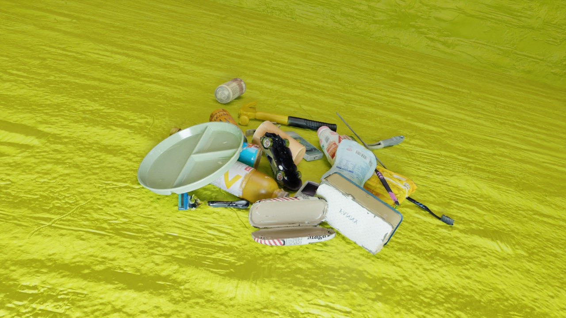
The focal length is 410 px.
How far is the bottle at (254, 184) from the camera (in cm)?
84.3
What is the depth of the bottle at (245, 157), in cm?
95.0
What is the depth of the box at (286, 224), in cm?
75.3
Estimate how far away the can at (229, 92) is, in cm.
129.1
